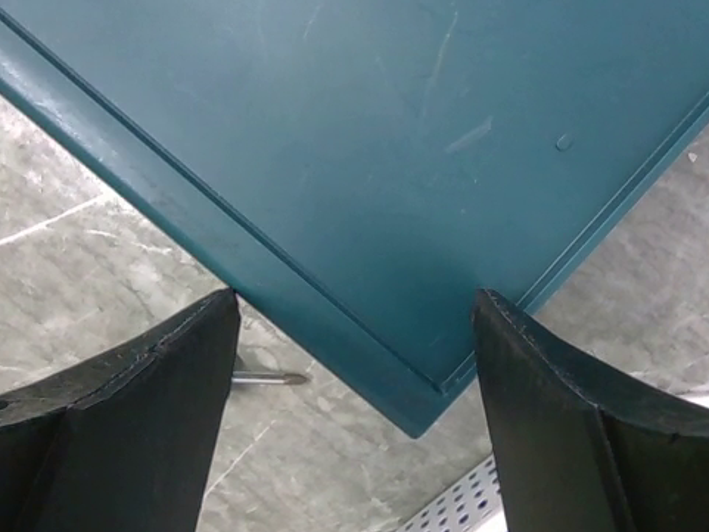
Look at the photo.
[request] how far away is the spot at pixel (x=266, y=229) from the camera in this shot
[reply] Around 15.0 cm
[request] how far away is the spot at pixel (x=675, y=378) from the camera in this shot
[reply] Around 32.6 cm
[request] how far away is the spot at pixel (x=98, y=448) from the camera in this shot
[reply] Around 7.8 cm
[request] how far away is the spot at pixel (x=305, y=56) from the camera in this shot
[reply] Around 14.3 cm
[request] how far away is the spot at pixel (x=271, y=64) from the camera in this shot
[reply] Around 14.3 cm
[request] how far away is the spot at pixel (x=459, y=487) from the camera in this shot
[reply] Around 32.5 cm
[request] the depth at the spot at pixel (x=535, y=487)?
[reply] Around 9.2 cm
